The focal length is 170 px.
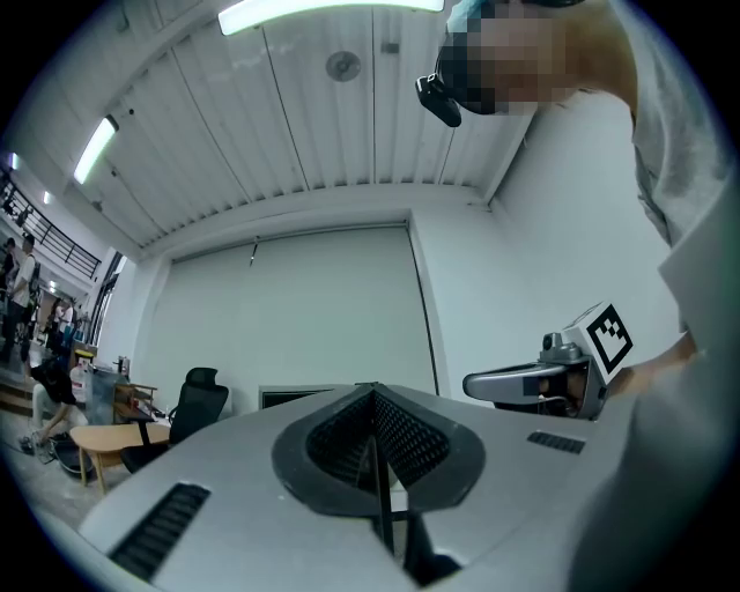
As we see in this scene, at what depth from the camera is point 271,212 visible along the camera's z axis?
1.635 meters

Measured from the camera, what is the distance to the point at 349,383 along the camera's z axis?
1.242 m

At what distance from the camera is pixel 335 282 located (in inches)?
61.37

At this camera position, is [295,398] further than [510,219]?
No

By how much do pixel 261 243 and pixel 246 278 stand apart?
454mm

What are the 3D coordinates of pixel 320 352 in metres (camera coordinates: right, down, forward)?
(-0.380, 0.430, 1.334)

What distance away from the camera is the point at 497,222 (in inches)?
63.43

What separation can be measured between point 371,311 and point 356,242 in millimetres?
751

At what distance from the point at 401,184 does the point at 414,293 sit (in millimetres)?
1185

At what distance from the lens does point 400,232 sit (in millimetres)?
1763

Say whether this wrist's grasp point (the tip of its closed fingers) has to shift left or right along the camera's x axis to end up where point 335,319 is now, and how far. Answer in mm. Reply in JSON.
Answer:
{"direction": "left", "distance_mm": 279}

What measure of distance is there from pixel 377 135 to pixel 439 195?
0.878 meters

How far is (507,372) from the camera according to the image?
14.2 centimetres

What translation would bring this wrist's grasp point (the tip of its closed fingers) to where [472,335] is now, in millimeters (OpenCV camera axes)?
(746, 221, 1039)

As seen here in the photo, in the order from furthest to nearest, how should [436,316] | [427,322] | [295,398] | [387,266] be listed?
[387,266], [427,322], [436,316], [295,398]

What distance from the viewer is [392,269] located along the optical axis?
1.594 metres

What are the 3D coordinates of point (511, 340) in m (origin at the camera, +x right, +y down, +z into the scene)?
(1.116, 0.331, 1.125)

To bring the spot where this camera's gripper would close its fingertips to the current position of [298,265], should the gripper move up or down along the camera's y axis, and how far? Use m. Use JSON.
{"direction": "up", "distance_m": 0.378}

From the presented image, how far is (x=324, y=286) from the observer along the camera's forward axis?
60.95 inches

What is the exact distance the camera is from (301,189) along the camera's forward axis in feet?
5.412

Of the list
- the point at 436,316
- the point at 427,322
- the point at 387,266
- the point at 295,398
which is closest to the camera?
the point at 295,398

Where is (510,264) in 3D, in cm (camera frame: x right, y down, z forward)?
(136.7, -32.9, 140.3)

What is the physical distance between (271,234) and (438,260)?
1801 mm

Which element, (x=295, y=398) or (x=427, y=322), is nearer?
(x=295, y=398)

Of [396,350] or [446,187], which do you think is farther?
[446,187]

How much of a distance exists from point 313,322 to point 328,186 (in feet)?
4.617

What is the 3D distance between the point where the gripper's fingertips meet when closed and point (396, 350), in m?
1.284
